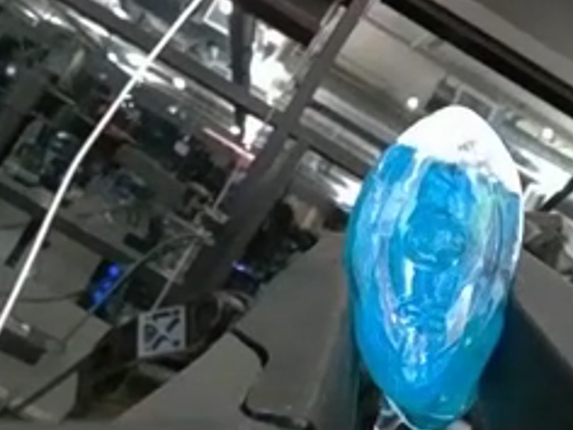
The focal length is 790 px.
A ruler laid along the blue bottle near [435, 229] would read about 3 cm.
To grasp the blue bottle near [435, 229], the gripper must open about 2 cm.
